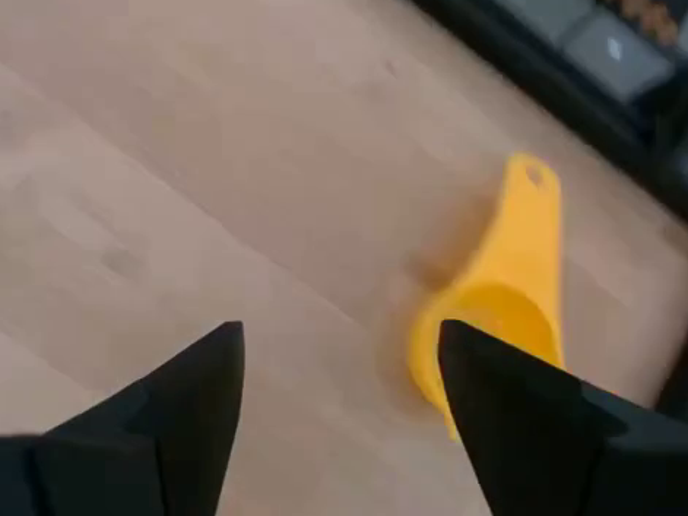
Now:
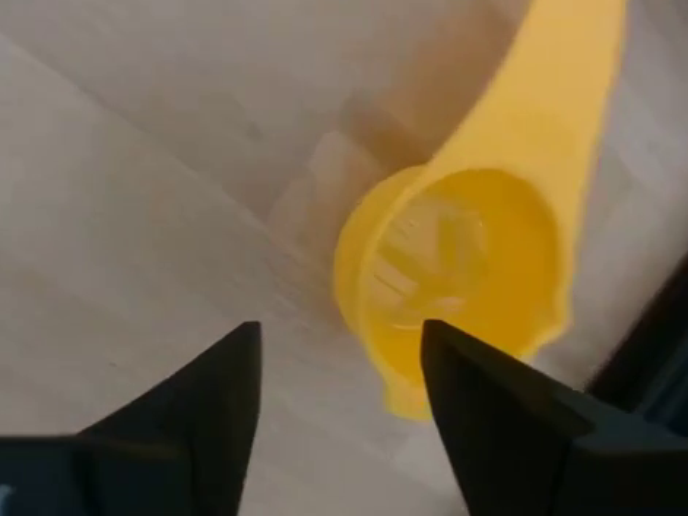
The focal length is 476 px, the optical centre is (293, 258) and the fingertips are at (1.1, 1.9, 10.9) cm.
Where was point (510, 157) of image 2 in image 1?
[505, 277]
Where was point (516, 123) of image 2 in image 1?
[500, 256]
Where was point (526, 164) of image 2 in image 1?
[516, 281]
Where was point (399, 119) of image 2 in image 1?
[437, 263]
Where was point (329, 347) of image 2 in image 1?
[413, 414]
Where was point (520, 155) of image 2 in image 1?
[508, 273]
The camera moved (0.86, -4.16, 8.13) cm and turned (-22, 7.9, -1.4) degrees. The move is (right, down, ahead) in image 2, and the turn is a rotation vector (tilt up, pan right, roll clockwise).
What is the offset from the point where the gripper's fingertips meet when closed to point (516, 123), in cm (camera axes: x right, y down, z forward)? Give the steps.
Match in image 1: (500, 256)
Lens distortion: small
With the camera's turn undone = (500, 256) rotated by (22, -7.9, 1.4) degrees = (440, 73)
Disparity in x = 440 − 516 = -76 px
Pixels from centre = 440 − 293 = 147 px
Depth = (focal length × move right − pixels from centre × move ahead) / disparity = (476 × 0.86 − 147 × 8.13) / (-76) = (409.36 − 1195.11) / (-76) = -785.75 / (-76) = 10.3 cm
Right of the camera = (x − centre x) × depth / focal length = (516 − 293) × 10.3 / 476 = 4.8 cm
Down from the camera = (y − centre y) × depth / focal length = (123 − 258) × 10.3 / 476 = -2.9 cm
From the fingertips = (right, down, depth) − fingertips = (4.8, -2.9, 10.3) − (1.1, 1.9, 10.9) = (3.7, -4.8, -0.6) cm
Between the fingers? no
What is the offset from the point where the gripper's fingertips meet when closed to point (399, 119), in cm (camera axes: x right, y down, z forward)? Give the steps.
Match in image 1: (437, 263)
Lens distortion: small
With the camera's turn undone = (437, 263) rotated by (22, -7.9, 1.4) degrees = (377, 77)
Disparity in y = 77 − 119 = -42 px
Pixels from centre = 77 − 258 = -181 px
Depth = (focal length × move down − pixels from centre × move ahead) / disparity = (476 × (-4.16) − (-181) × 8.13) / (-42) = (-1980.16 − (-1471.53)) / (-42) = -508.63 / (-42) = 12.1 cm
Right of the camera = (x − centre x) × depth / focal length = (399 − 293) × 12.1 / 476 = 2.7 cm
Down from the camera = (y − centre y) × depth / focal length = (119 − 258) × 12.1 / 476 = -3.5 cm
From the fingertips = (right, down, depth) − fingertips = (2.7, -3.5, 12.1) − (1.1, 1.9, 10.9) = (1.6, -5.4, 1.2) cm
Between the fingers? no
